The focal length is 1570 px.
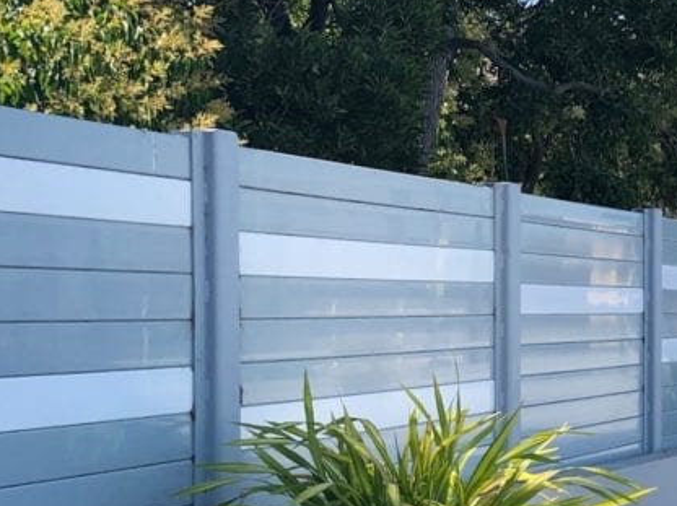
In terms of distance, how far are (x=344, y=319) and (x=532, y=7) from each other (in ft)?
34.1

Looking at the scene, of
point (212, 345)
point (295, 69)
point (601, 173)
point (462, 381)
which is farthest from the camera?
point (601, 173)

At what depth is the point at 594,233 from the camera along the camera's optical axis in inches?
335

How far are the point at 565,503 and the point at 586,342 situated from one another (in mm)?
3005

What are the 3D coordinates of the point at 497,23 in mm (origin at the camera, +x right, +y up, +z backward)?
(1629, 2348, -16201)

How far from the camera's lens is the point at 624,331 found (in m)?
8.93

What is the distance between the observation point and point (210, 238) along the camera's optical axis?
5347 mm

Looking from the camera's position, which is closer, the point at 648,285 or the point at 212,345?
the point at 212,345

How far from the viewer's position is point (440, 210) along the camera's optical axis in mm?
6854

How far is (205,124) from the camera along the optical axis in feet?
29.7

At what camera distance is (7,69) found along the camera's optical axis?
26.8 ft

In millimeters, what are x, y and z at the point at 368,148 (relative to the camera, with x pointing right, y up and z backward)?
(245, 828, -12665)

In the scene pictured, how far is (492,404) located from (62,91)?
2797mm

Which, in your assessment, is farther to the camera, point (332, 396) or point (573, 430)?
point (573, 430)

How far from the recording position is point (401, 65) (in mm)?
12685

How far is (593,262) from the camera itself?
8.49m

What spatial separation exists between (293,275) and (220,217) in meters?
0.52

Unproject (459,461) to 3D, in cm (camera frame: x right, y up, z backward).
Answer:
(41, -71, -529)

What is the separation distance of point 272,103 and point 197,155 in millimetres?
7252

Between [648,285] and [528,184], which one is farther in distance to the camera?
[528,184]

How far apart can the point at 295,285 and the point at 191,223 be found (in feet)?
2.03

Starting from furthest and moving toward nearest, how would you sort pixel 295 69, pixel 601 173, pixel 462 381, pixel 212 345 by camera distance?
pixel 601 173 → pixel 295 69 → pixel 462 381 → pixel 212 345

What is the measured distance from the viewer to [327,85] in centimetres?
1240
